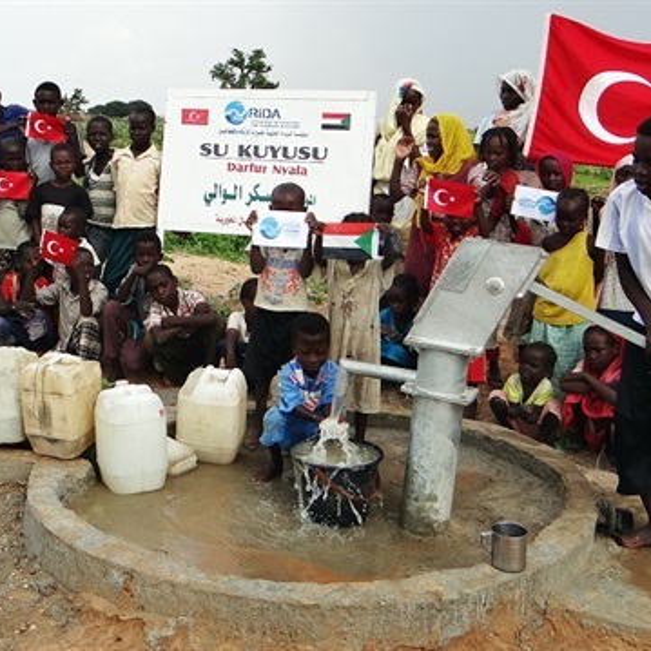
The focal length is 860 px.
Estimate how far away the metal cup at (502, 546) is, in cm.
319.9
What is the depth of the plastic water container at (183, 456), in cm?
437.9
